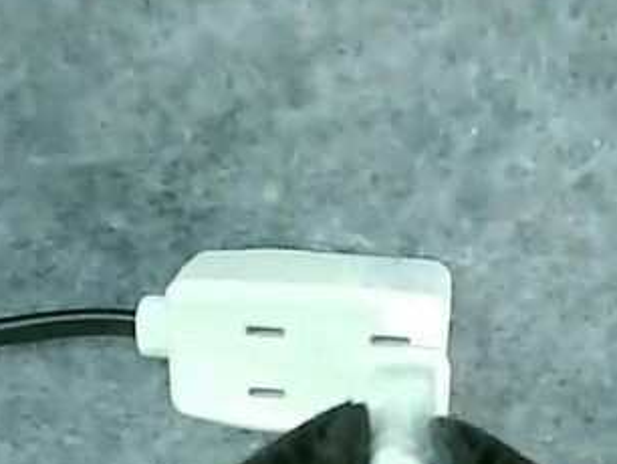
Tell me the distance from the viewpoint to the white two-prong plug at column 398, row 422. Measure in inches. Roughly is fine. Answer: 5 inches
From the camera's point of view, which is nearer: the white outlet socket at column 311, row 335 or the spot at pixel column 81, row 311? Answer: the white outlet socket at column 311, row 335
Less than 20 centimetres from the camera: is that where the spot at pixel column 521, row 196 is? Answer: yep
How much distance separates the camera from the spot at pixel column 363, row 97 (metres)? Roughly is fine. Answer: 0.16 metres
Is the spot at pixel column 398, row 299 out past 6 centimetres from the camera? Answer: yep
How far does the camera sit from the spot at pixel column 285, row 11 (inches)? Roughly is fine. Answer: 6 inches
